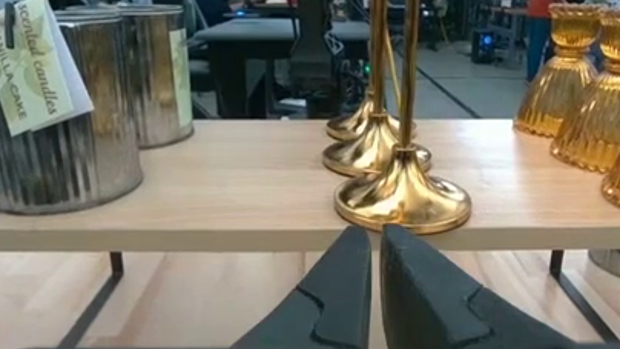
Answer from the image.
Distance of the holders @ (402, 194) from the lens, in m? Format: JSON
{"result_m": 0.228}
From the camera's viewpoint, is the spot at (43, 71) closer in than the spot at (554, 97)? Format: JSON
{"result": true}
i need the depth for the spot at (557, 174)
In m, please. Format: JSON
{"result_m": 0.287}
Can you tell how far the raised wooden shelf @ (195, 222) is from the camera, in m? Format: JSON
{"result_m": 0.237}
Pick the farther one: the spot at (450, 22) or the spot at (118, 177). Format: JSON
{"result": "spot at (450, 22)"}
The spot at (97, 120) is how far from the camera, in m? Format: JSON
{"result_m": 0.245}
